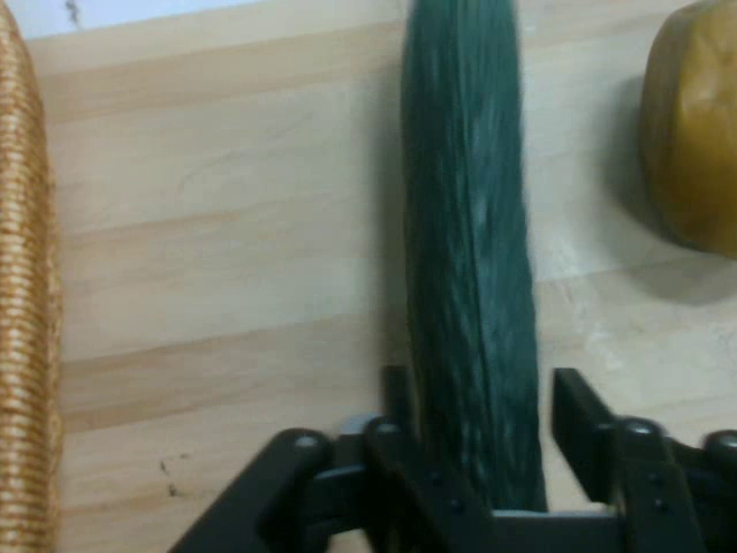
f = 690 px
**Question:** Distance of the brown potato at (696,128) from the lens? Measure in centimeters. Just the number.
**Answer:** 21.4

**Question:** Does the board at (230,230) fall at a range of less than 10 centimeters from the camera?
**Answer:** No

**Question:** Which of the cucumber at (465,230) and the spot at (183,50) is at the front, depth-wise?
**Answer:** cucumber at (465,230)

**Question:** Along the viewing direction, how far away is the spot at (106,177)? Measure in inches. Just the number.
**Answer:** 10.3

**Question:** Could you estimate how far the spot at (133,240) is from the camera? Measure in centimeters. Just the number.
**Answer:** 25.4

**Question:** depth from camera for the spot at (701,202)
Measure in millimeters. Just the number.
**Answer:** 218

